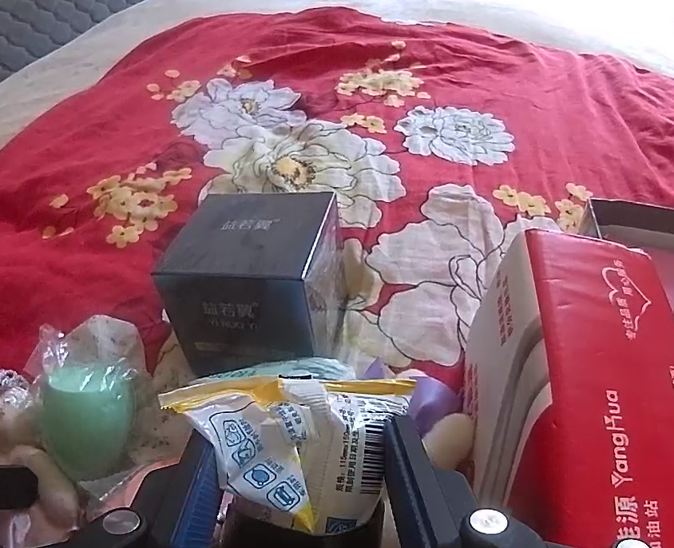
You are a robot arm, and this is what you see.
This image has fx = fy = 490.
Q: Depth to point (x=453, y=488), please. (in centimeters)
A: 9.0 cm from the camera.
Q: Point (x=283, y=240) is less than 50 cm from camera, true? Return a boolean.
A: True
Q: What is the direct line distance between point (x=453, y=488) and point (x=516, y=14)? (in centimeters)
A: Somewhere around 84.7 cm.
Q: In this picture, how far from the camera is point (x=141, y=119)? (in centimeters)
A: It's 45.1 cm away.
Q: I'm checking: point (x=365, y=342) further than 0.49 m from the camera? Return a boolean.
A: False
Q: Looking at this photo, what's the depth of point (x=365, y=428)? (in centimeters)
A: Around 11.8 cm.
